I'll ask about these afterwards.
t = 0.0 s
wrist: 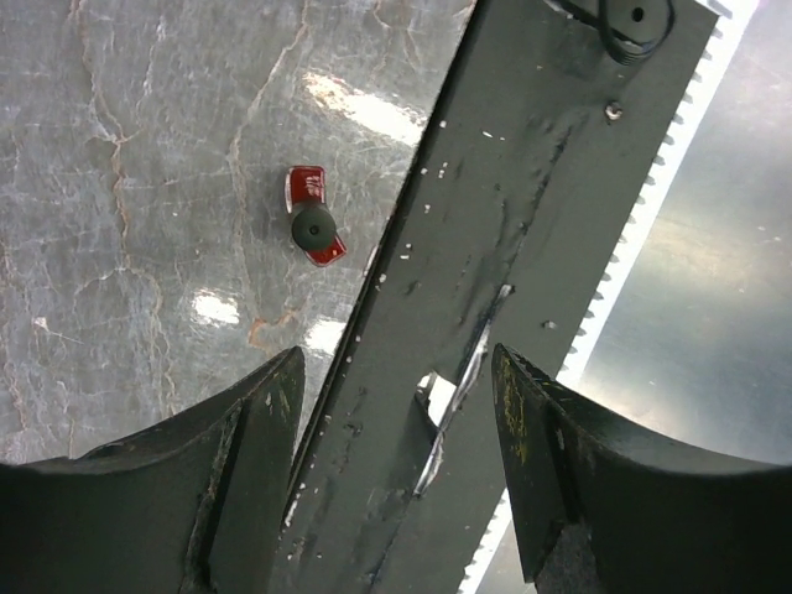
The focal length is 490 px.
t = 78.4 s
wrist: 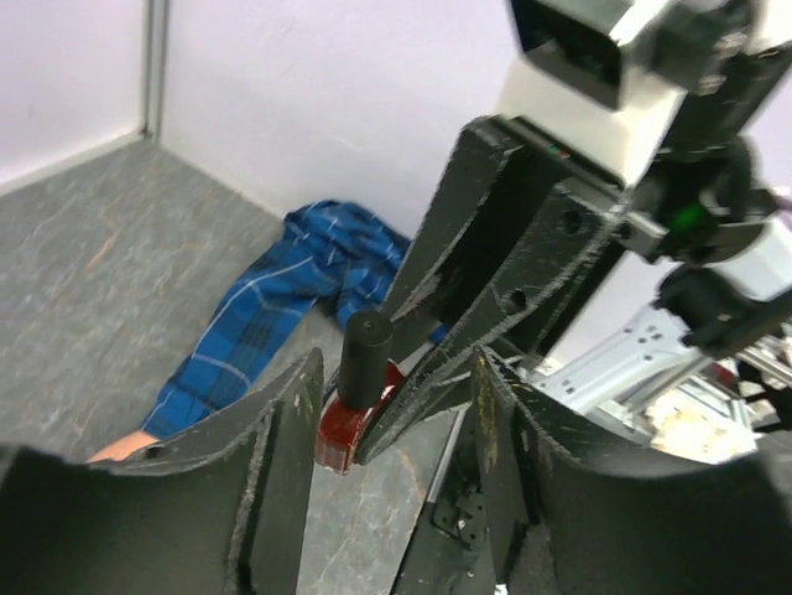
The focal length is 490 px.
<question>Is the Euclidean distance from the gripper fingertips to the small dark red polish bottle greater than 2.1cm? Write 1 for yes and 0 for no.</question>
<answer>0</answer>
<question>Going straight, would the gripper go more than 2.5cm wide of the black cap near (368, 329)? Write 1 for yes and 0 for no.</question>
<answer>0</answer>
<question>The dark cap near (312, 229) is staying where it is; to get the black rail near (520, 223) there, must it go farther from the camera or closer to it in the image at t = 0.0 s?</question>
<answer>Closer</answer>
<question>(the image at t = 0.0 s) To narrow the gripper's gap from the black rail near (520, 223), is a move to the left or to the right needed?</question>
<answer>Right</answer>
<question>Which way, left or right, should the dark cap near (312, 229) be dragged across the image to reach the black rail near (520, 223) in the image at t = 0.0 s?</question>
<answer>Right</answer>
